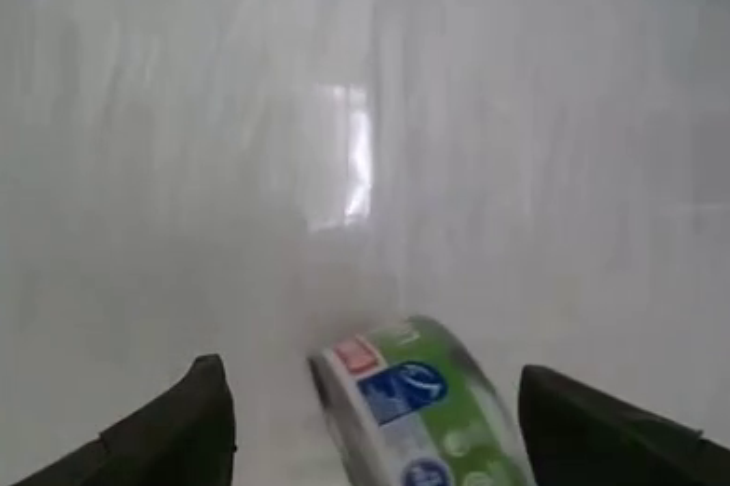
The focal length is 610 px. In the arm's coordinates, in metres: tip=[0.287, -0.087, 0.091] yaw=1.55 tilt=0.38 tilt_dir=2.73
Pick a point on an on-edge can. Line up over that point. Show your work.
On-edge can: pixel (440, 459)
Going straight down, the gripper lands at: (313, 336)
Gap right in the picture ≈ 0.021 m
Gap up in the picture ≈ -0.023 m
Picture right, in the arm's axes = (cos(yaw), sin(yaw)) = (cos(1.55), sin(1.55)) = (0.021, 1.000)
Picture up, in the arm's axes = (-sin(yaw), cos(yaw)) = (-1.000, 0.021)
Move = gap right · picture right + gap up · picture up = 0.021 · (0.021, 1.000) + (-0.023) · (-1.000, 0.021) = (0.023, 0.021) m
Goal = tip + move = (0.287, -0.087) + (0.023, 0.021) = (0.310, -0.066) m
Distance to move = √(0.023² + 0.021²) = 0.031 m
Lined up before the move (within 0.02 m)? 0.031 ≥ 0.02, so no
